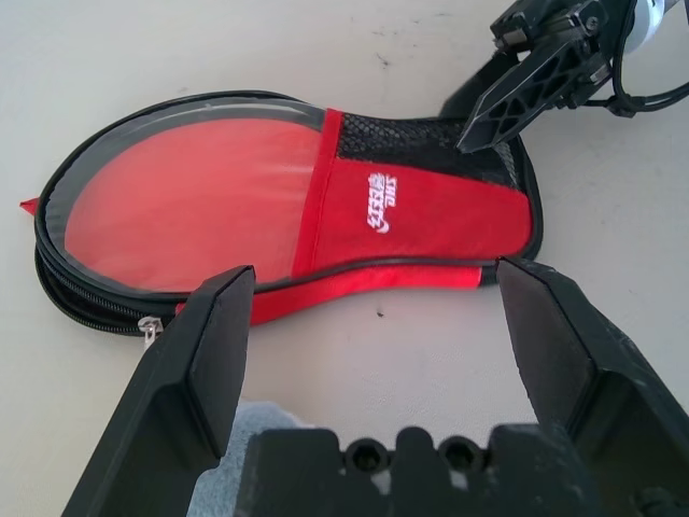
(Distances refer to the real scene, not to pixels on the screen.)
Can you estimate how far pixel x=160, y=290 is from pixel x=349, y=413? Roughly 12.2 cm
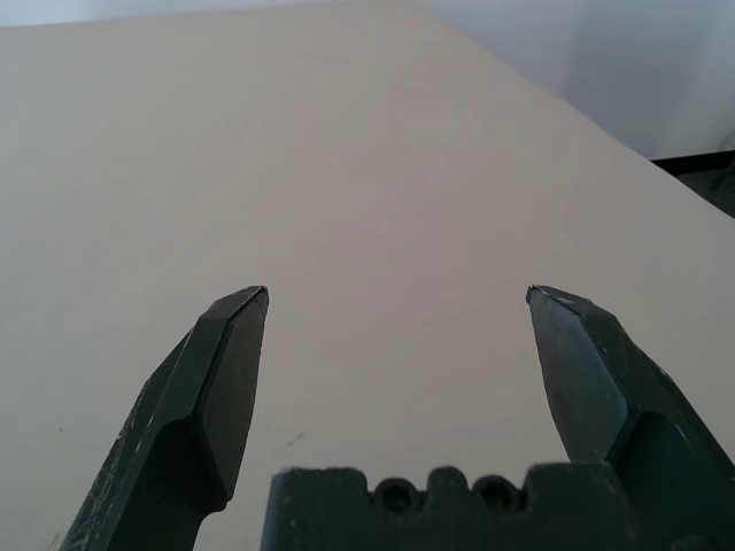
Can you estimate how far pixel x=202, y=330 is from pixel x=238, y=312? Roughly 1.0 cm
